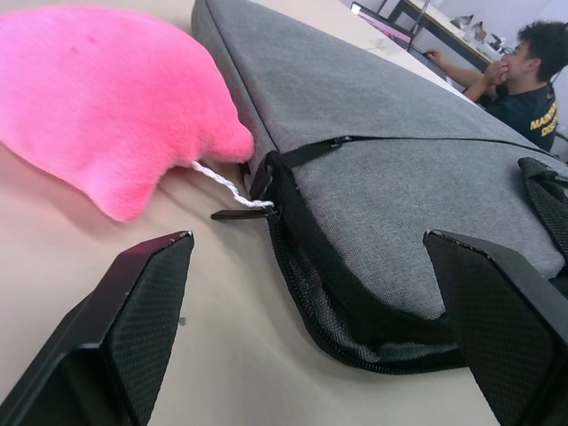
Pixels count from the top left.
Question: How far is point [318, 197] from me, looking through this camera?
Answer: 6 in

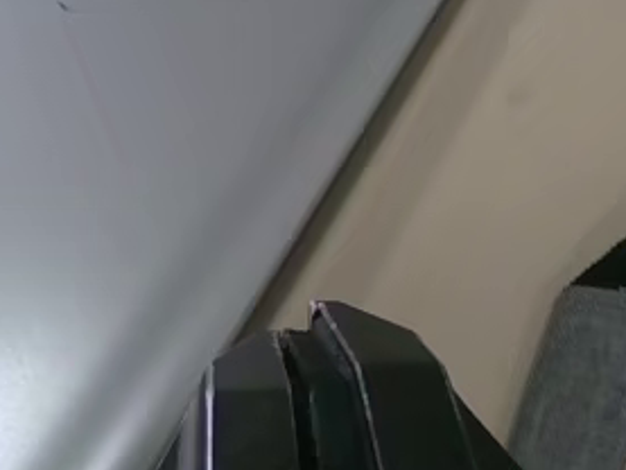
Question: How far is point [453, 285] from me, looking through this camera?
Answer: 5 in

